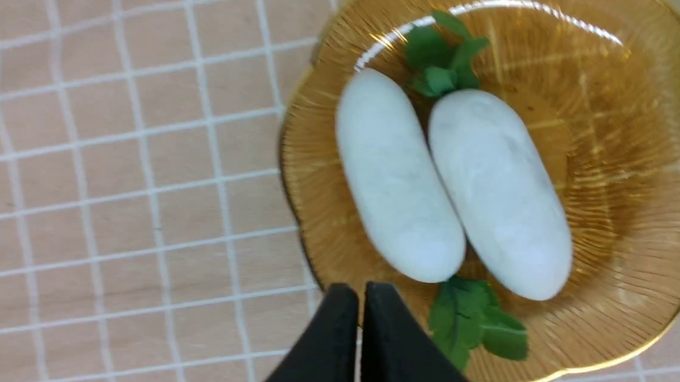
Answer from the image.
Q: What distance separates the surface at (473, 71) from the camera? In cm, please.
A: Looks like 31.7 cm.
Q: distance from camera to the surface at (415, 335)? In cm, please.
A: Maybe 9.2 cm.
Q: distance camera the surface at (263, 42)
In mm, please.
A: Depth: 339 mm.
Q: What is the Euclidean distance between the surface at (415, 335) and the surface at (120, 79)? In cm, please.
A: Approximately 31.3 cm.
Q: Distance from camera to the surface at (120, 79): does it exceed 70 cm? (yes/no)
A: no
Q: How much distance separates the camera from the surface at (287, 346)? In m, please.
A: Around 0.341 m.
